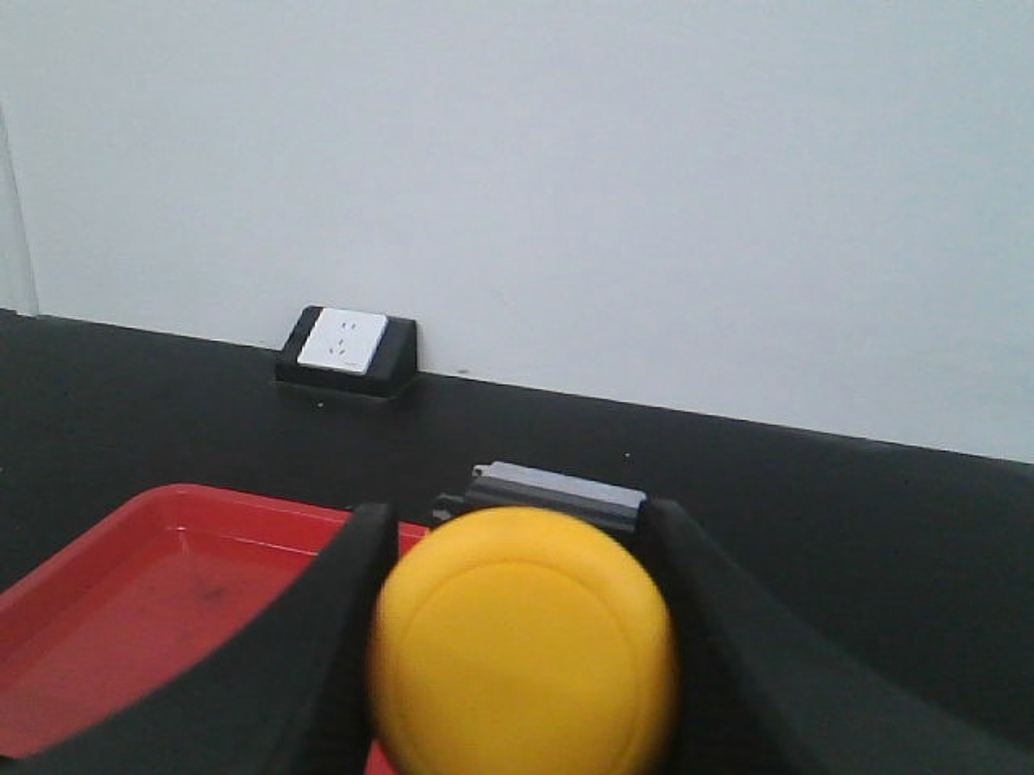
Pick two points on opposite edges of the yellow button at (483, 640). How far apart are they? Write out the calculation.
True size ~ 3.8 cm
Edge pixels: (372, 640), (672, 640)
Size in the image = 672 - 372 = 300 px
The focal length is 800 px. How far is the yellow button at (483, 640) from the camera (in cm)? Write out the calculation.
Depth = focal length * true size / size in the image = 800 * 3.8 / 300 = 10.1 cm
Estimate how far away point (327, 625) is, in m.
0.08
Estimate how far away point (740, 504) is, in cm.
74.0
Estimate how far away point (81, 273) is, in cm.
108.6
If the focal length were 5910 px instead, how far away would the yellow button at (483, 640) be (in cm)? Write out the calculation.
Depth = focal length * true size / size in the image = 5910 * 3.8 / 300 = 74.9 cm
